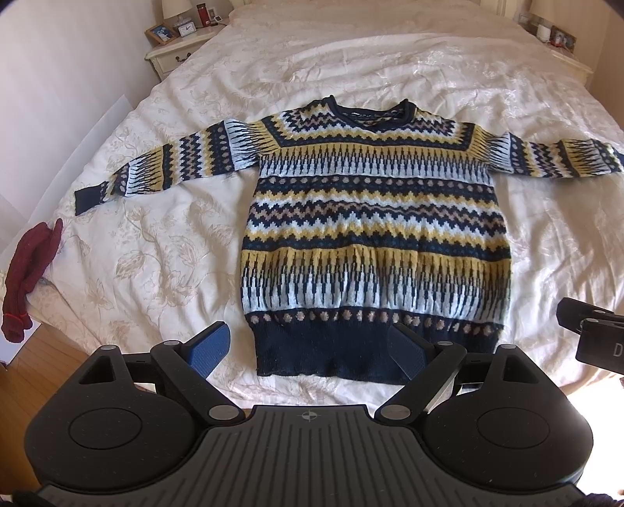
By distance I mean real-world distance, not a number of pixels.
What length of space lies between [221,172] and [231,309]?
25.3 cm

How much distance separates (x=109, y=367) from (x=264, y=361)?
0.273 meters

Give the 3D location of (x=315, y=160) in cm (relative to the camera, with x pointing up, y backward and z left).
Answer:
(16.9, -47.5, -1.2)

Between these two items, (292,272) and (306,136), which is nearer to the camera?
(292,272)

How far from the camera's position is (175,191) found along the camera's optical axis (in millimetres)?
484

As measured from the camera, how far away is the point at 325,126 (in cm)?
51.1

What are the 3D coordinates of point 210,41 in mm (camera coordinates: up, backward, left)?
(921, -913, 413)

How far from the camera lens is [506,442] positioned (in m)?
0.043

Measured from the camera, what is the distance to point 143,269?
1.302 ft

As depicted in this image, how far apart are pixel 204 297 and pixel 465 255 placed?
36.0 centimetres

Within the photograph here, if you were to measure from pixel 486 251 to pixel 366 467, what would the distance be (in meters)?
0.393

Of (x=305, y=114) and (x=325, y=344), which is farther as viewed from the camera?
(x=305, y=114)

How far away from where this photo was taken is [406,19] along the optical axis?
0.884 metres

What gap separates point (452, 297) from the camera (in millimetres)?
328

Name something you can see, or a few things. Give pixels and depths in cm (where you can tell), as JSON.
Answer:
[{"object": "sweater", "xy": [374, 218], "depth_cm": 38.6}, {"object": "dark red knitted garment", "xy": [27, 281]}, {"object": "plain navy ribbed hem", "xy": [332, 357], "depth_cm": 33.6}]

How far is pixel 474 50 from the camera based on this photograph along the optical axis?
0.699 metres

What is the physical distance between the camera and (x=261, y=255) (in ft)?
1.285

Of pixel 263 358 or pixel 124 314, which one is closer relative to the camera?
pixel 263 358
